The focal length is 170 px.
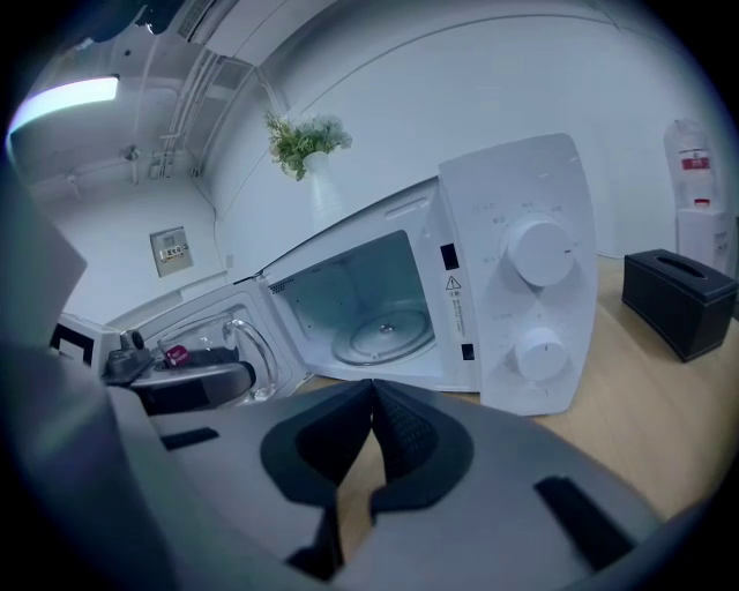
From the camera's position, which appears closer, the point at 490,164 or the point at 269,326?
the point at 490,164

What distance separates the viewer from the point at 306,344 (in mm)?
361

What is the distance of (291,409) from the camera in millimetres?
63

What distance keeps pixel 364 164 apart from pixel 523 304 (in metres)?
1.100

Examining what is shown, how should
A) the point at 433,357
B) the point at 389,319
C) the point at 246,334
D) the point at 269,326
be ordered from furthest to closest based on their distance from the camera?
the point at 389,319
the point at 269,326
the point at 246,334
the point at 433,357

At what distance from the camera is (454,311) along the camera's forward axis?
0.521 feet

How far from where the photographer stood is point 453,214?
10.5 centimetres

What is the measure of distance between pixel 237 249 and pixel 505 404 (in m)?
2.487

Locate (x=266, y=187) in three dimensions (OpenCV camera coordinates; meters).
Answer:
(-0.939, -0.962, 1.272)

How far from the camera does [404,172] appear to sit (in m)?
0.803

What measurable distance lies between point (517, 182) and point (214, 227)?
308.6 cm

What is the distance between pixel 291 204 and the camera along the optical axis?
1.202 metres

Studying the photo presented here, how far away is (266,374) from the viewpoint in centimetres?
29.0

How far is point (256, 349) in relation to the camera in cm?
28.7

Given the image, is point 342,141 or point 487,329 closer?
point 487,329

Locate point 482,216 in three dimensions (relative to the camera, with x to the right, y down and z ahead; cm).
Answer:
(7.0, -5.0, 9.3)

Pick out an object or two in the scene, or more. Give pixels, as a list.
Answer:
- glass turntable (383, 334)

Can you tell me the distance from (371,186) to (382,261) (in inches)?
27.32
